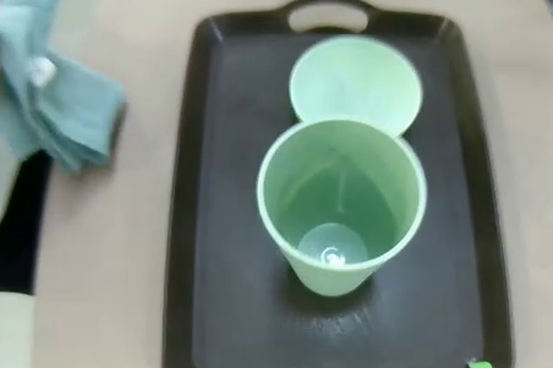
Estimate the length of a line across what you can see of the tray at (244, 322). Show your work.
Real size ≈ 28.6 cm
Edge pixels: (171, 207), (494, 207)
Size in pixels = 494 - 171 = 323 px
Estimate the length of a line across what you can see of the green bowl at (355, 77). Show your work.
Real size ≈ 11.6 cm
Edge pixels: (291, 72), (421, 93)
Size in pixels = √((421 - 291)² + (93 - 72)²) = 132 px
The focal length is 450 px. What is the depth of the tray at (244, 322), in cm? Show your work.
Distance from the camera = focal length × real size / size in pixels = 450 × 28.6 / 323 = 39.8 cm
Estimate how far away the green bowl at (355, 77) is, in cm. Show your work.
Distance from the camera = focal length × real size / size in pixels = 450 × 11.6 / 132 = 39.5 cm
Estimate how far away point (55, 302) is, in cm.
36.9
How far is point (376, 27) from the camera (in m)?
0.45
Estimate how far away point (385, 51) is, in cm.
37.9
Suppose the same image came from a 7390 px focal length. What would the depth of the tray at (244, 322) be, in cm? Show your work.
Distance from the camera = focal length × real size / size in pixels = 7390 × 28.6 / 323 = 654.3 cm
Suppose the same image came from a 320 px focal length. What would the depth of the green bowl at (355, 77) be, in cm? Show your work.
Distance from the camera = focal length × real size / size in pixels = 320 × 11.6 / 132 = 28.1 cm
